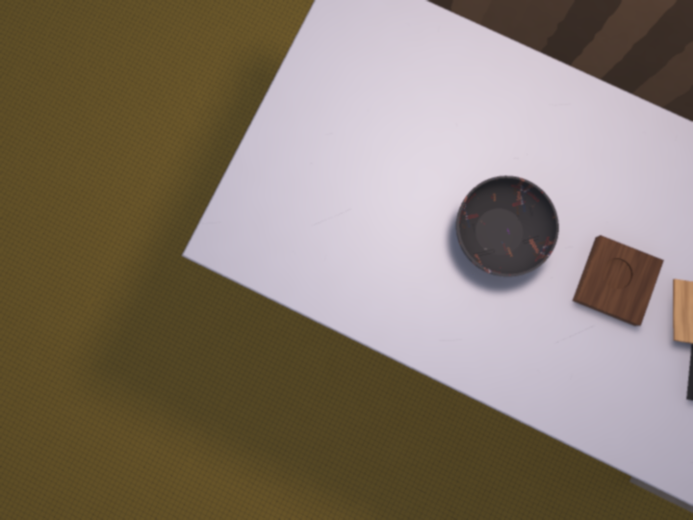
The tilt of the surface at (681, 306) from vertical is 78°.
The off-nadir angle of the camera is 7°.
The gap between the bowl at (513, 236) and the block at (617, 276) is 0.067 metres.
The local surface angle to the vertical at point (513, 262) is 48°.
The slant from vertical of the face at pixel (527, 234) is 56°.
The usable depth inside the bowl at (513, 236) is 0.052 metres.
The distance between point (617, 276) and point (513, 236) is 0.156 metres.
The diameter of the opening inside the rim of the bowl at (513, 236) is 0.135 metres.
